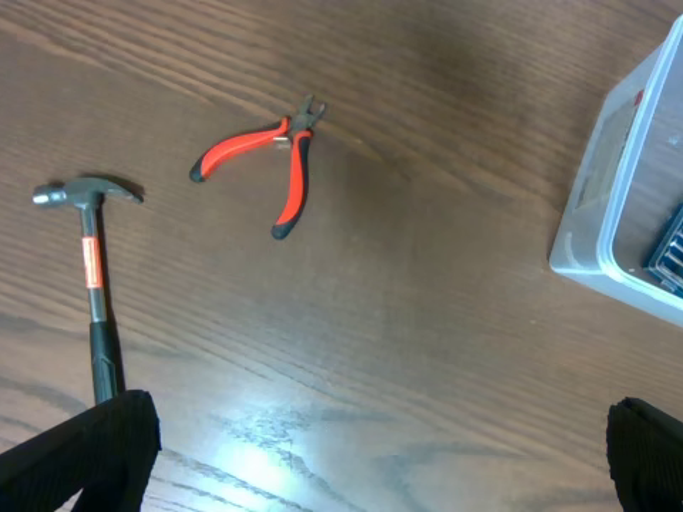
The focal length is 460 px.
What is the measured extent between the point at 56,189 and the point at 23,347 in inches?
4.44

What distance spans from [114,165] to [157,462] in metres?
0.21

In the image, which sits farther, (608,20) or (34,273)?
(608,20)

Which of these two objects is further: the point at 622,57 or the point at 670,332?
the point at 622,57

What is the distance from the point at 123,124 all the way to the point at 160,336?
0.522 ft

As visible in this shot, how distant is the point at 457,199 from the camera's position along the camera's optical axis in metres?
0.35

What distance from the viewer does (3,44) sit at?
1.189 ft

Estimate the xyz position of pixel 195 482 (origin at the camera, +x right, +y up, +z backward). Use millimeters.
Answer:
(-101, -159, -332)

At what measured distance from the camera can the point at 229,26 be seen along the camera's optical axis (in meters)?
0.36

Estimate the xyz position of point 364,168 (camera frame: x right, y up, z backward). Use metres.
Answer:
(0.019, 0.067, -0.355)

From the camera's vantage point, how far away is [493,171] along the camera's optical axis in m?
0.35

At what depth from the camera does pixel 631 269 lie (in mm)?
345

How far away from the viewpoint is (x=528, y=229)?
0.35 metres

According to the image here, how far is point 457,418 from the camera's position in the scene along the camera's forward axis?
1.104 ft

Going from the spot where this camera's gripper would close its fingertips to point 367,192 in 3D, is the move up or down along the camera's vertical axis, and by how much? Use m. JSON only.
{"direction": "up", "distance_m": 0.082}

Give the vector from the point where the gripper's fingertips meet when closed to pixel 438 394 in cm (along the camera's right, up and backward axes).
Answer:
(6.5, -6.9, -24.4)

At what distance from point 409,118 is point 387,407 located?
0.724 ft

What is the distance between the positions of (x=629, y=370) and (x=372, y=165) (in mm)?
257

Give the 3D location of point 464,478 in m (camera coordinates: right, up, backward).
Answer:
(0.091, -0.164, -0.332)

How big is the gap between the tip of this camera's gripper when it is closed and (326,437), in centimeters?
26.0

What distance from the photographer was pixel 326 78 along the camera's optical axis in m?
0.36

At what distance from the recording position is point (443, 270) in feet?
1.14

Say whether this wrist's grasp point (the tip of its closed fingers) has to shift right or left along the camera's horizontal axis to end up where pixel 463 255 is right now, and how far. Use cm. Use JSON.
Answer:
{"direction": "right", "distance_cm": 8.6}

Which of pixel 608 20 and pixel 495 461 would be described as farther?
pixel 608 20

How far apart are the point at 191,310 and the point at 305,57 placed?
0.21 meters
